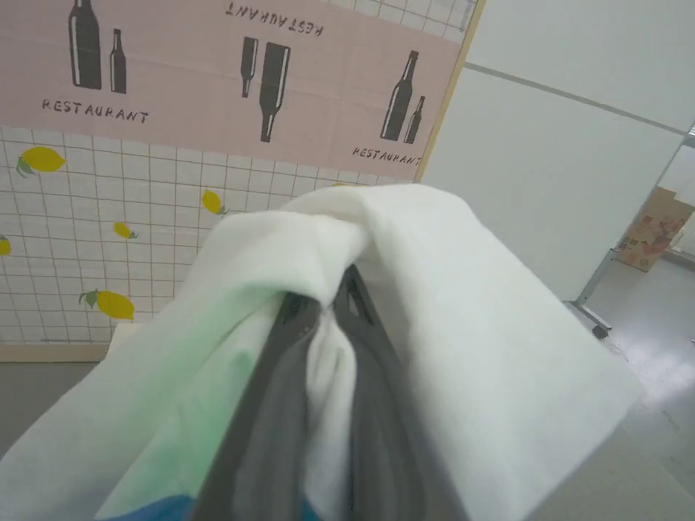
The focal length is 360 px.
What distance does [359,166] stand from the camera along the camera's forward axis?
79.6 cm

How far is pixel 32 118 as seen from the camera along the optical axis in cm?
54.1

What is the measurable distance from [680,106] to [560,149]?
0.49 meters

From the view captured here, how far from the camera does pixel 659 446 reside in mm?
1206

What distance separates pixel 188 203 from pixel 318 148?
0.30 m

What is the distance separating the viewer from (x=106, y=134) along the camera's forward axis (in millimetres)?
593

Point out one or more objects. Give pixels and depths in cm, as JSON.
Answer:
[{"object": "lemon-print tiled panel", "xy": [67, 216], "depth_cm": 65.2}]

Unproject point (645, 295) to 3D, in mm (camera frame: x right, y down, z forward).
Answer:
(1771, 208, 2220)

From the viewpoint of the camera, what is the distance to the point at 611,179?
52.92 inches

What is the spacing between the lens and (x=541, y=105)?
106.6cm

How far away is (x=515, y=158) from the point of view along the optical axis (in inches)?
45.14

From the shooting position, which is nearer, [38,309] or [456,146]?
[38,309]

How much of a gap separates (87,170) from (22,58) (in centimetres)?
20.0

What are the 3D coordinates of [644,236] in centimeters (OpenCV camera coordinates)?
(198.0, -15.9, 247.7)

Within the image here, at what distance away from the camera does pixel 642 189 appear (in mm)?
1433

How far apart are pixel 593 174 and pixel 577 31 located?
0.52 meters

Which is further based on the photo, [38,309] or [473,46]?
[473,46]

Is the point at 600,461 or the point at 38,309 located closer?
the point at 600,461
